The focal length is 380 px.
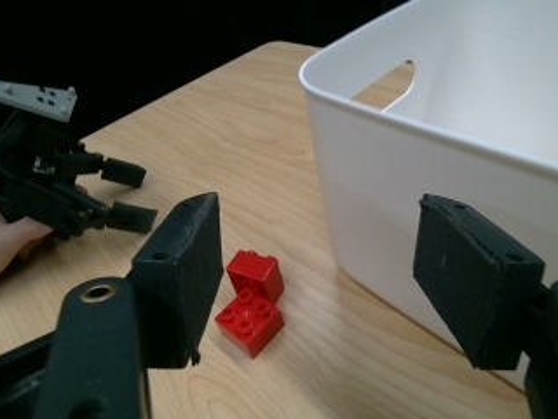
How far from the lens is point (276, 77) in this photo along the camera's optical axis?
1.829ft

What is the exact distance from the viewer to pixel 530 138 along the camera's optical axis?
0.915 feet

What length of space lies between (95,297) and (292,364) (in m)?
0.189

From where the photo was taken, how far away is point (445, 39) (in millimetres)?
272

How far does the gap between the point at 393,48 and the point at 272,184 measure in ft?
0.554

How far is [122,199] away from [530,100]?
375 millimetres

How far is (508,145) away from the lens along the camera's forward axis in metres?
0.295

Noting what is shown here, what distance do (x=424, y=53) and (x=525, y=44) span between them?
65 mm

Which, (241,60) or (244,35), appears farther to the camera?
(244,35)

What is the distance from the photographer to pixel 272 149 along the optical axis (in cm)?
41.5

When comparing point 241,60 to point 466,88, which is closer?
point 466,88

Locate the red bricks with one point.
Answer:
[253,302]

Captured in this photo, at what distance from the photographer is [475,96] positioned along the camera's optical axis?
29.0cm

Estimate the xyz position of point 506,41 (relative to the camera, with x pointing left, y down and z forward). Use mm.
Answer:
(-158, -117, 257)

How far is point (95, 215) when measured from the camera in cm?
31.0

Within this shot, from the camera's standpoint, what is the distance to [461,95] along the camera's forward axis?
0.293m

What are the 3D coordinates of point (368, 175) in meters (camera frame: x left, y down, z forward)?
(-0.042, -0.016, 0.175)

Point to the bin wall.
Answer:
(445, 166)

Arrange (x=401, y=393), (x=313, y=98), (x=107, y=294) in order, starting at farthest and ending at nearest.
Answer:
(x=401, y=393) > (x=313, y=98) > (x=107, y=294)
